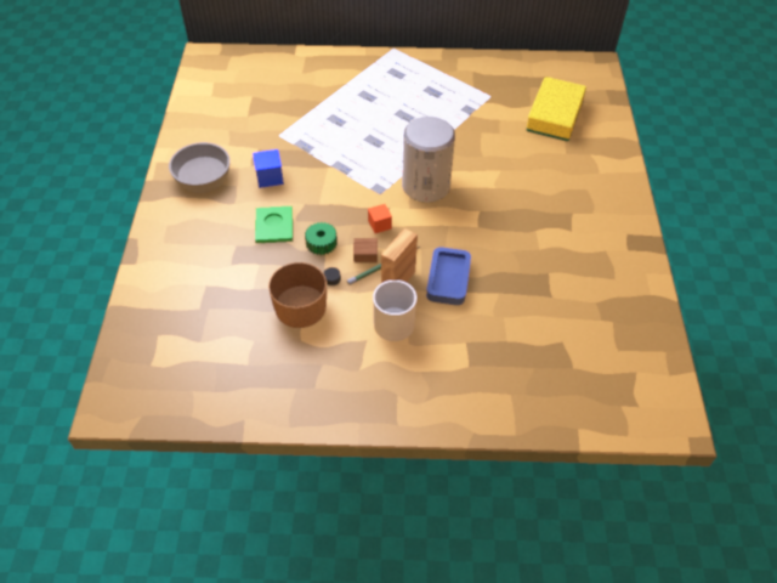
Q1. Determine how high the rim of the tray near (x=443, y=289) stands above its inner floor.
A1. 0.9 cm.

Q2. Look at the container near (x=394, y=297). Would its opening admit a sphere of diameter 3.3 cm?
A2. Yes.

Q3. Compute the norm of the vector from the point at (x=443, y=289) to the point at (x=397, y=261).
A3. 9.0 cm.

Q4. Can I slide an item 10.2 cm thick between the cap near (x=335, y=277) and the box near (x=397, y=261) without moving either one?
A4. No.

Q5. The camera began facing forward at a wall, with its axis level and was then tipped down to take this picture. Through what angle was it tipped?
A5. 53°.

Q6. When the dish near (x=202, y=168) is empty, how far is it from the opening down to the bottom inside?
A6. 2.1 cm.

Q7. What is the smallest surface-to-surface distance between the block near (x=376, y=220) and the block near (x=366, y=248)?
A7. 2.5 cm.

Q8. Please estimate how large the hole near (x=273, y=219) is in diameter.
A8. 2.7 cm.

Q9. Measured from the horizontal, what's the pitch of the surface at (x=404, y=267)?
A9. 90°.

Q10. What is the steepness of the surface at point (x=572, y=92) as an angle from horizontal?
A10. 0°.

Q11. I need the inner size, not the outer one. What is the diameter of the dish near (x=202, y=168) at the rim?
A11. 8.5 cm.

